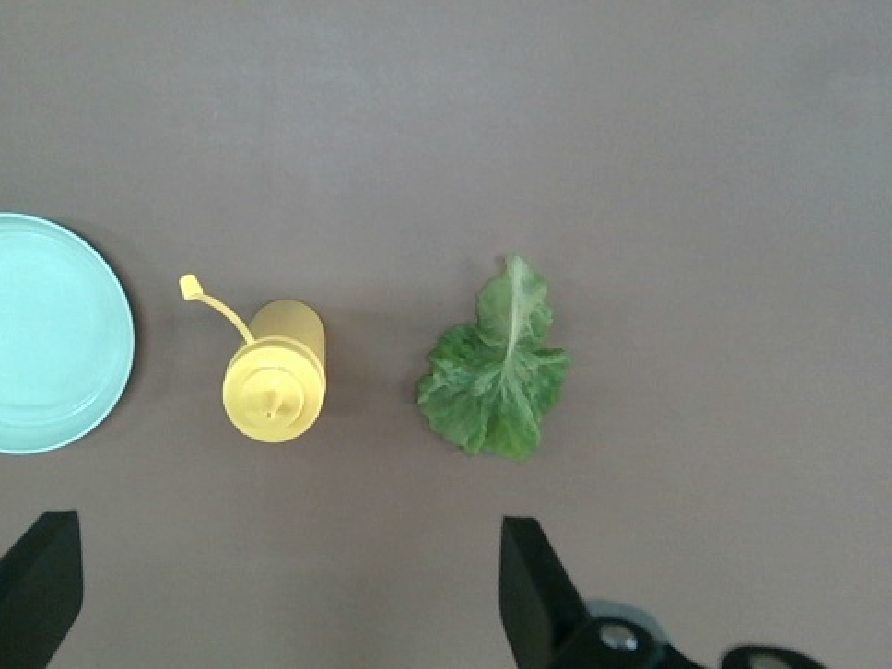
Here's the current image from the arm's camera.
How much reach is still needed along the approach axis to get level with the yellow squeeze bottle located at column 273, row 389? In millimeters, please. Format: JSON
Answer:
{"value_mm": 256}
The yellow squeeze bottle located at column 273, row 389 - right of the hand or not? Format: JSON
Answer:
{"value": false}
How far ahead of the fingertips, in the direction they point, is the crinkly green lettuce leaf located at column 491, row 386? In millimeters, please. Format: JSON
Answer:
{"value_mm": 400}
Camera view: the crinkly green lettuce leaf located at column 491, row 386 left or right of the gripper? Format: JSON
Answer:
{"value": "right"}
